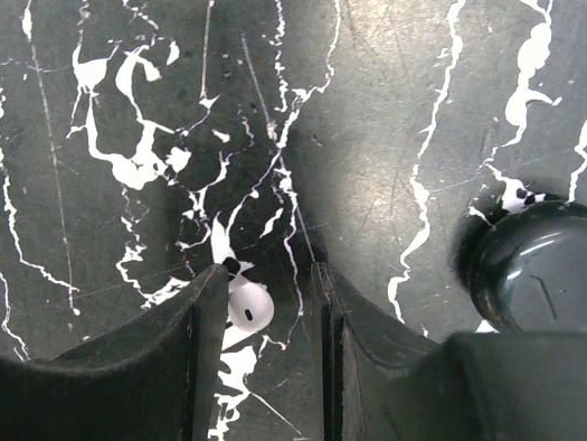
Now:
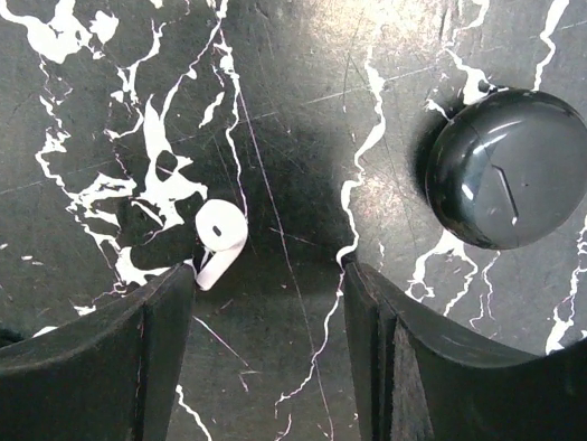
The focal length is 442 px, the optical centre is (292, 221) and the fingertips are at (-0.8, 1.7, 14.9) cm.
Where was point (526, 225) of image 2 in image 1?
[563, 324]
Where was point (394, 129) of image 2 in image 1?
[437, 232]
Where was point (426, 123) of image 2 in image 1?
[467, 227]
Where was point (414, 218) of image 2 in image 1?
[456, 308]
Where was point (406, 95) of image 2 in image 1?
[449, 204]
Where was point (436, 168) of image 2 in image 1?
[478, 267]
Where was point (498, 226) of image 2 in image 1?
[535, 324]
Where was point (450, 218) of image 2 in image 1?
[488, 310]
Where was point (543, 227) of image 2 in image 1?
[580, 324]
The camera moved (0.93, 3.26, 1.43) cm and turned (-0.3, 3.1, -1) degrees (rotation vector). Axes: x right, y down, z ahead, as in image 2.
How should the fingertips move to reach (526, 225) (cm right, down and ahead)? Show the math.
Match in image 1: (563, 324)
Lens distortion: small
Without the rotation = (563, 324) rotated by (0.3, -3.1, 1) degrees = (529, 323)
Shift in y = 323 − 225 = 98 px
Pixels from centre = 323 − 221 = 102 px
Depth = (focal length × move down − pixels from centre × move ahead) ÷ shift = (442 × 3.26 − 102 × 1.43) ÷ 98 = (1440.92 − 145.86) ÷ 98 = 1295.06 ÷ 98 = 13.2 cm
Right of the camera = (x − centre x) × depth ÷ focal length = (526 − 292) × 13.2 ÷ 442 = 7.0 cm
Down from the camera = (y − centre y) × depth ÷ focal length = (225 − 221) × 13.2 ÷ 442 = 0.1 cm
Offset = (right, down, depth) − fingertips = (7.0, 0.1, 13.2) − (-0.8, 1.7, 14.9) = (7.8, -1.6, -1.7) cm
Between the fingers? no
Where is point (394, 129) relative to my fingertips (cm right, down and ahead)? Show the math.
Match in image 1: (437, 232)
Lens distortion: small
Without the rotation = (437, 232) rotated by (0.3, -3.1, 1) degrees = (411, 232)
Shift in y = 232 − 129 = 103 px
Pixels from centre = 232 − 221 = 11 px
Depth = (focal length × move down − pixels from centre × move ahead) ÷ shift = (442 × 3.26 − 11 × 1.43) ÷ 103 = (1440.92 − 15.73) ÷ 103 = 1425.19 ÷ 103 = 13.8 cm
Right of the camera = (x − centre x) × depth ÷ focal length = (394 − 292) × 13.8 ÷ 442 = 3.2 cm
Down from the camera = (y − centre y) × depth ÷ focal length = (129 − 221) × 13.8 ÷ 442 = -2.9 cm
Offset = (right, down, depth) − fingertips = (3.2, -2.9, 13.8) − (-0.8, 1.7, 14.9) = (4.0, -4.6, -1.1) cm
Between the fingers? no
